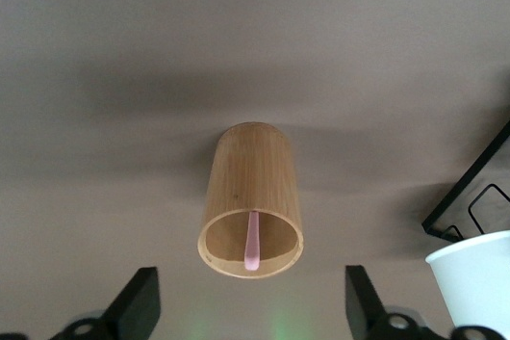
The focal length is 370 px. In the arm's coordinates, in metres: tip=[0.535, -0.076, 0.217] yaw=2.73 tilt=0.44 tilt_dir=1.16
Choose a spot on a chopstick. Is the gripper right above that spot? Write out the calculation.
Chopstick: pixel (252, 243)
Where the gripper would land: (261, 79)
Error right in the picture ≈ -0.008 m
Error up in the picture ≈ -0.086 m
Picture right, in the arm's axes = (cos(yaw), sin(yaw)) = (cos(2.73), sin(2.73)) = (-0.916, 0.400)
Picture up, in the arm's axes = (-sin(yaw), cos(yaw)) = (-0.400, -0.916)
Move = error right * picture right + error up * picture up = -0.008 * (-0.916, 0.400) + (-0.086) * (-0.400, -0.916) = (0.042, 0.076) m
New position = tip + move = (0.535, -0.076) + (0.042, 0.076) = (0.577, 0.000) m
Distance to move = sqrt(0.042^2 + 0.076^2) = 0.087 m
Lined up (within 0.02 m)? 0.087 >= 0.02, so no
